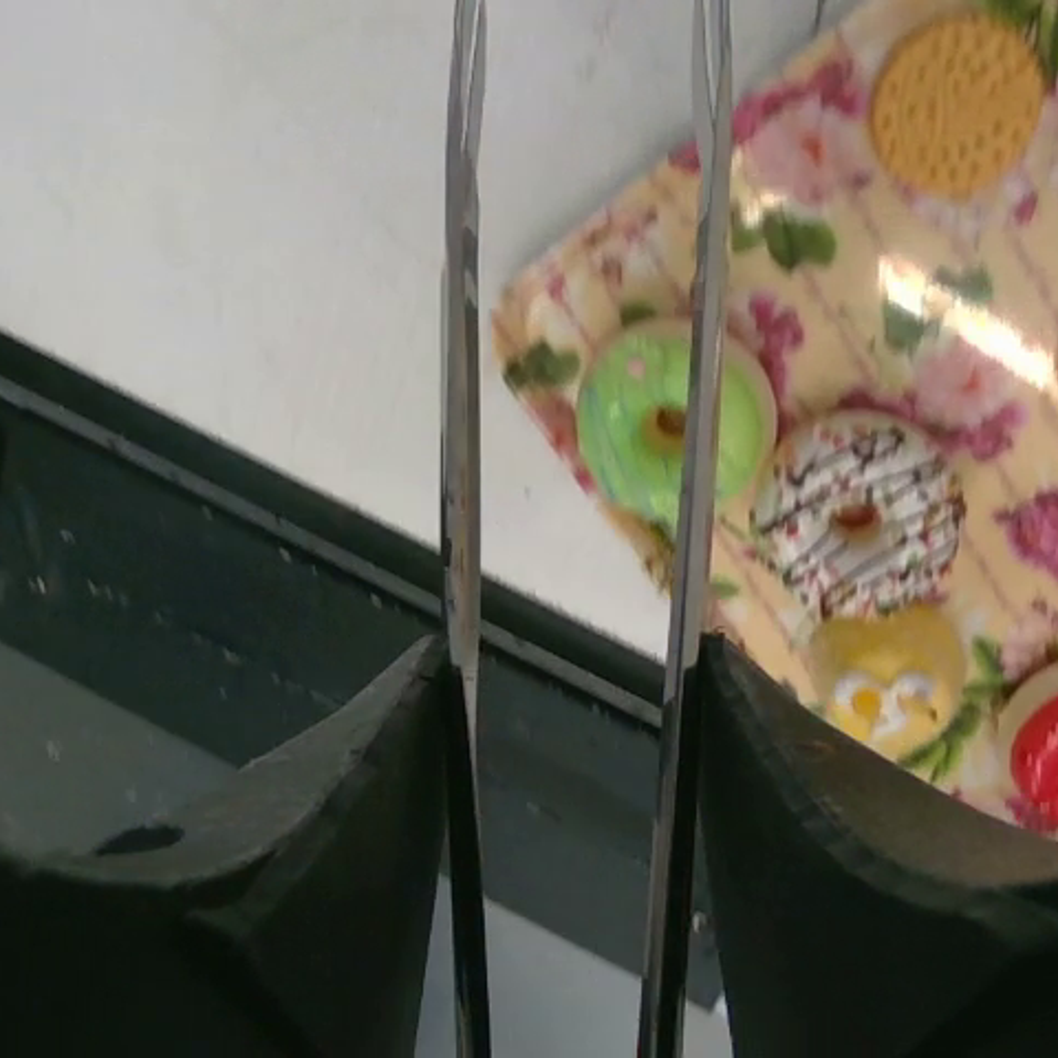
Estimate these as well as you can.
**If one person said the green iced donut located at (635, 391) is left of the chocolate-drizzled white donut located at (862, 490) and another said the chocolate-drizzled white donut located at (862, 490) is left of the green iced donut located at (635, 391), which claim would be wrong, the second claim or the first claim?**
the second claim

**In the camera view, does sliding the chocolate-drizzled white donut located at (862, 490) toward the green iced donut located at (635, 391) mean moving it right or left?**
left

